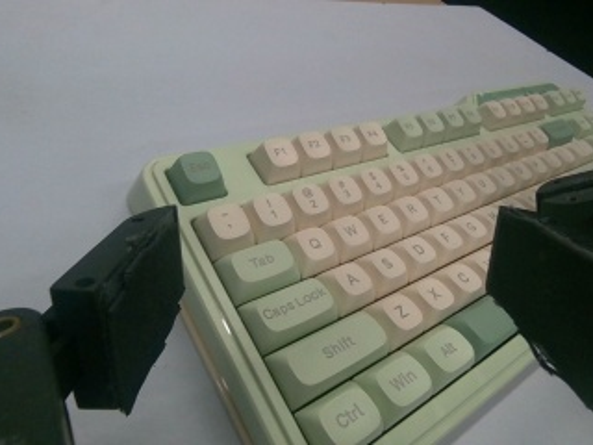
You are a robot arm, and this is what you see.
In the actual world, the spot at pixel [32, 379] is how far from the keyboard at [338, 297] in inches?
4 inches.
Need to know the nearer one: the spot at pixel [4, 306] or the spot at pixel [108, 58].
The spot at pixel [4, 306].
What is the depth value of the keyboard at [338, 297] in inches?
6 inches.
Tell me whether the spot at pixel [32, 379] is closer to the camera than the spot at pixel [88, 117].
Yes.
